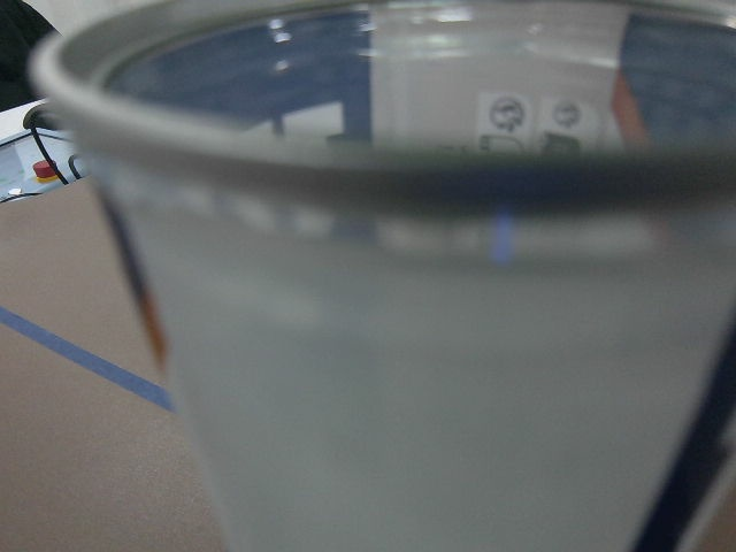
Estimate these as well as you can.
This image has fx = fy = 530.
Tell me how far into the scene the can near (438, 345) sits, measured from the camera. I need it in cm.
16.1cm.

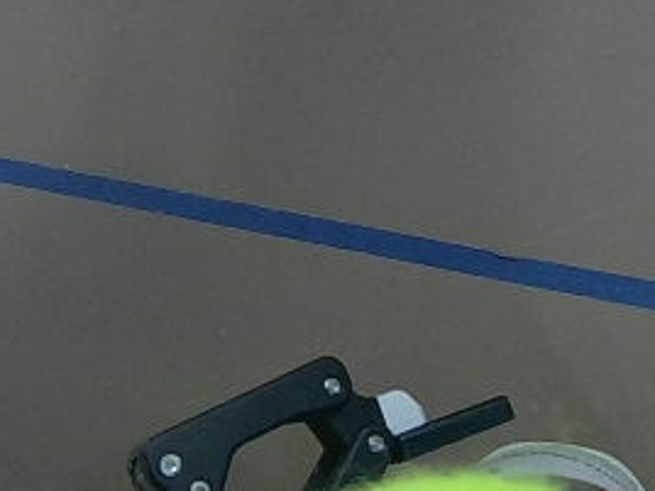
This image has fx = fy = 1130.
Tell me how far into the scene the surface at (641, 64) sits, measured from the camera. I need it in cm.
40.4cm.

